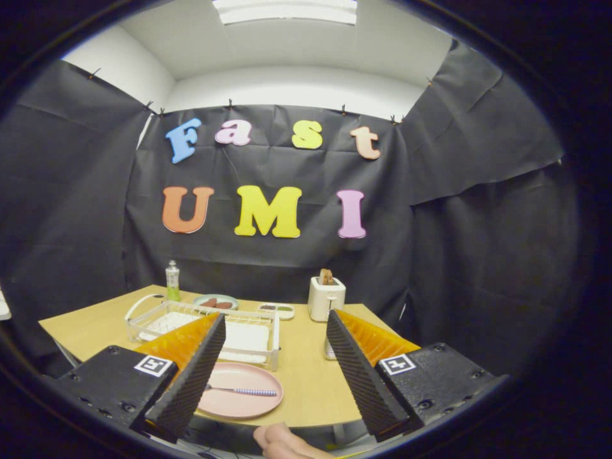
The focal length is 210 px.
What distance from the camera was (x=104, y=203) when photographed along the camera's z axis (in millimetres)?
698

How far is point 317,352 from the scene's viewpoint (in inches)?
18.92

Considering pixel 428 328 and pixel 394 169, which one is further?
pixel 394 169

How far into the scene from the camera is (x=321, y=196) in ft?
3.681

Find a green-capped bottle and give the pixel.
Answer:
(173, 282)

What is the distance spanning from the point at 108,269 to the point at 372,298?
60.71 inches

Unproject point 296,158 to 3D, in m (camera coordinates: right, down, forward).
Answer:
(-0.043, -0.469, 1.119)

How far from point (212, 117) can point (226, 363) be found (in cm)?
146.6

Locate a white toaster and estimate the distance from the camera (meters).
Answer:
(326,298), 0.724 meters

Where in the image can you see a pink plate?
(246, 401)

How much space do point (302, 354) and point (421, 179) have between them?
115.8 cm

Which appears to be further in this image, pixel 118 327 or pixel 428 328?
pixel 428 328

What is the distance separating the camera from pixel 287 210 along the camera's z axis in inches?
42.87

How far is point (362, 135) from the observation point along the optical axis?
1.190 metres

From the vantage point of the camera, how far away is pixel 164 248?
0.944 meters

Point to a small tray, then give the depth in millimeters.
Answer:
[287,315], 752 millimeters

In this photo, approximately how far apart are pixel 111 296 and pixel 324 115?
1865 mm

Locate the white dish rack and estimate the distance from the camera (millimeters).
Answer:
(246, 331), 552 millimeters

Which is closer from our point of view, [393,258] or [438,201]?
[438,201]

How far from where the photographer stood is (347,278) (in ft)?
3.612

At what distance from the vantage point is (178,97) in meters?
1.093

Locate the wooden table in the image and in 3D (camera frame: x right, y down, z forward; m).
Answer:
(310, 382), at (0.026, 0.375, 0.319)

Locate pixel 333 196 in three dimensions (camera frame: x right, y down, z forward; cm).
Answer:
(15.8, -20.9, 113.1)
